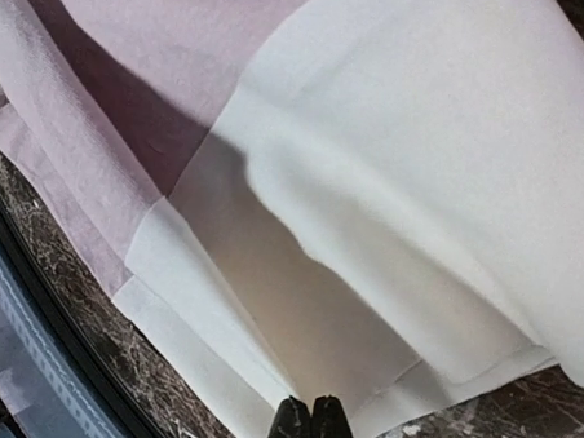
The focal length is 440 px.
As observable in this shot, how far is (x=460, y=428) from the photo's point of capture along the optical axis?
3.78 inches

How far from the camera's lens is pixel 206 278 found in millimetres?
96

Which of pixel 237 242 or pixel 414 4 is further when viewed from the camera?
pixel 237 242

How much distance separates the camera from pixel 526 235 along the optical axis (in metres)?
0.065

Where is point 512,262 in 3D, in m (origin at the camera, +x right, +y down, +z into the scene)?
(0.038, 0.008, 0.069)

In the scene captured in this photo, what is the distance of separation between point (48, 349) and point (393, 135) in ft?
0.875

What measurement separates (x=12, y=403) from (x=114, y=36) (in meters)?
0.600

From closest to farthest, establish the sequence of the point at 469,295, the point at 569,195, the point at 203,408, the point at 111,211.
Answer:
the point at 569,195
the point at 469,295
the point at 111,211
the point at 203,408

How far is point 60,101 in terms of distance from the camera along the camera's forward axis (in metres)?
0.101

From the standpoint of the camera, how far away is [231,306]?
0.096m

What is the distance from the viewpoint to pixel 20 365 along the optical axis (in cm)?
33.7

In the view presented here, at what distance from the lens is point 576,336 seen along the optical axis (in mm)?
66

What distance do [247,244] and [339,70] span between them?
4.9cm

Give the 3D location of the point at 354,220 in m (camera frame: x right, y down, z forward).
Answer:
(0.012, 0.000, 0.087)

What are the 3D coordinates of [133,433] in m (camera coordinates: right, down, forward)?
(-0.092, 0.123, 0.224)

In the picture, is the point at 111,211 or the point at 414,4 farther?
the point at 111,211

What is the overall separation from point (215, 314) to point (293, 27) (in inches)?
2.48

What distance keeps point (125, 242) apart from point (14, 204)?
0.159m

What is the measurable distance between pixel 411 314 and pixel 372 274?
0.012 metres

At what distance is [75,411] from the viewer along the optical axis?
0.900ft

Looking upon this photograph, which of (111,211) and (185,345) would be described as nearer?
(111,211)

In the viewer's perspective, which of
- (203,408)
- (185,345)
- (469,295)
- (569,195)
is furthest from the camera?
(203,408)

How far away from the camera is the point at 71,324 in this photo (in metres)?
0.216
